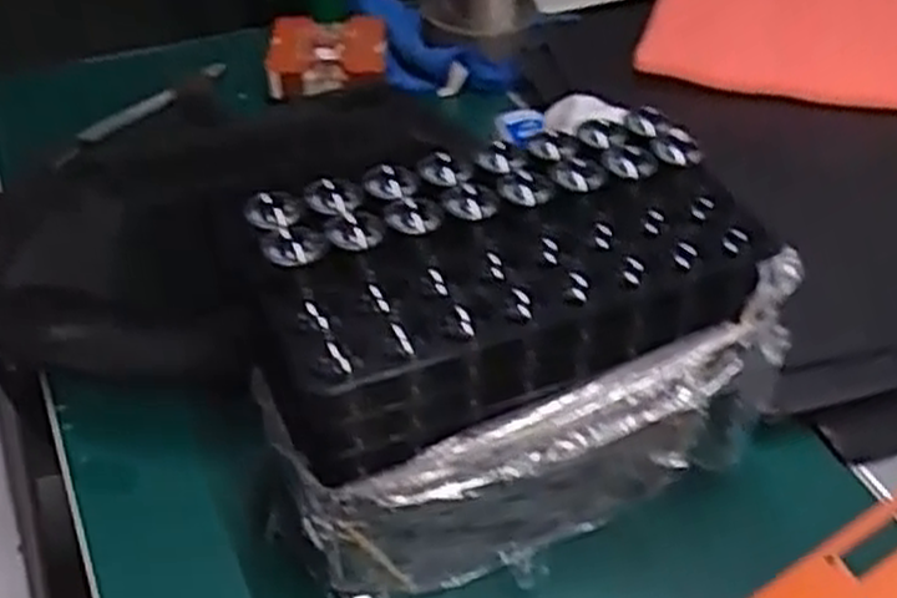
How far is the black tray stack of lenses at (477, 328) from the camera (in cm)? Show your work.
Edge pixels: (261, 373), (714, 178)
Physical size ≈ 19.3 cm
Apparent size = √((714 - 261)² + (373 - 178)²) = 493 px
Focal length ≈ 1000 px
Depth = focal length · physical size / apparent size = 1000 · 19.3 / 493 = 39.1 cm
